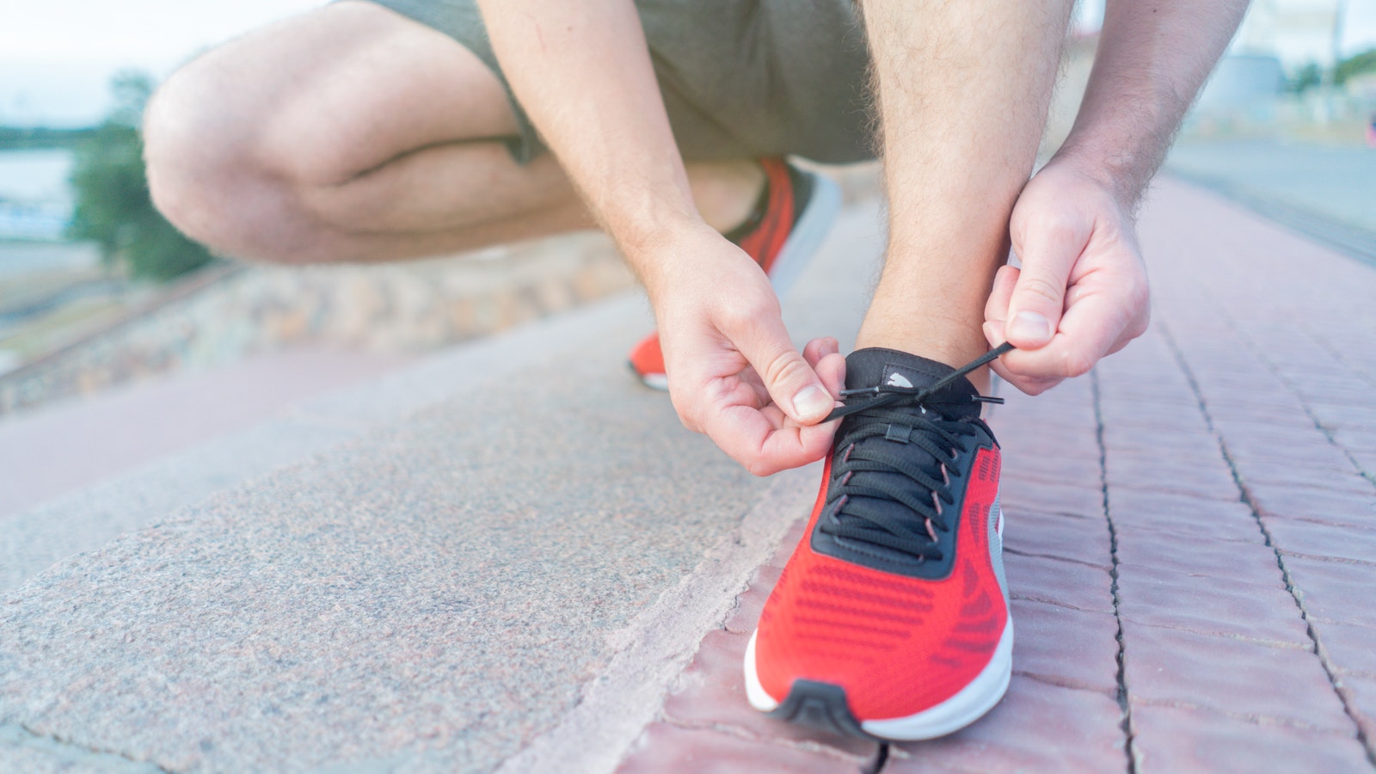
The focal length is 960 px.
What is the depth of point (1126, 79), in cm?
56.4
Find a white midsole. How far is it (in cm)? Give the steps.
Pixel: (928, 718)
Opposite edges: (752, 701), (1002, 696)
Size in the image = sqrt((1002 - 752)**2 + (701 - 696)**2) = 250 px
Actual size ~ 10.5 cm
Depth = focal length * actual size / size in the image = 960 * 10.5 / 250 = 40.3 cm
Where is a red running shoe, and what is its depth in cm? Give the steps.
Pixel: (894, 568)
Opposite edges: (862, 735), (930, 361)
Size in the image = sqrt((930 - 862)**2 + (735 - 361)**2) = 380 px
Actual size ~ 17.0 cm
Depth = focal length * actual size / size in the image = 960 * 17.0 / 380 = 42.9 cm
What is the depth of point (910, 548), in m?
0.431
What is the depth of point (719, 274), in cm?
47.8
